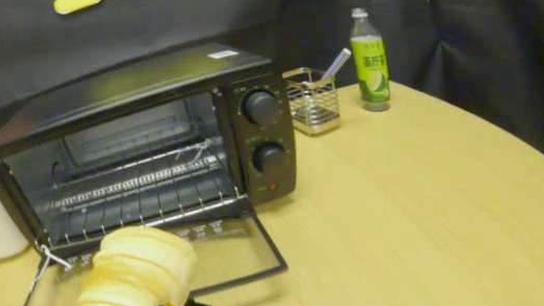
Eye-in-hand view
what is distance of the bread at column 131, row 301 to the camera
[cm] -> 12.2 cm
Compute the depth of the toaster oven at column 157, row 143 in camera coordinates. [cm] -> 51.1 cm
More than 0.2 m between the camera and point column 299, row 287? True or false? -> true
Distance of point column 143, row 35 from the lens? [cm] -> 65.7 cm
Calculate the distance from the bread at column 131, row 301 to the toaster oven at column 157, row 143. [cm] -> 41.7 cm
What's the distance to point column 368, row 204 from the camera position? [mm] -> 383 mm
